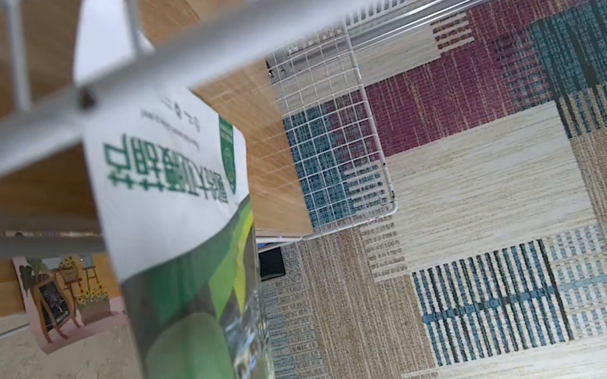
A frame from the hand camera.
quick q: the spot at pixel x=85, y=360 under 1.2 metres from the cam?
Yep
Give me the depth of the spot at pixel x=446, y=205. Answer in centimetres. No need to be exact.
73
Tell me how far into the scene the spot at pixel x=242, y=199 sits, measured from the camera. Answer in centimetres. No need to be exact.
15
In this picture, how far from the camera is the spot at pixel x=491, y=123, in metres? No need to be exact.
0.73
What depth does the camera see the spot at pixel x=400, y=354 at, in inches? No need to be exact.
28
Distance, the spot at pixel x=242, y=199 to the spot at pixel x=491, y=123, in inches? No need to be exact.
27
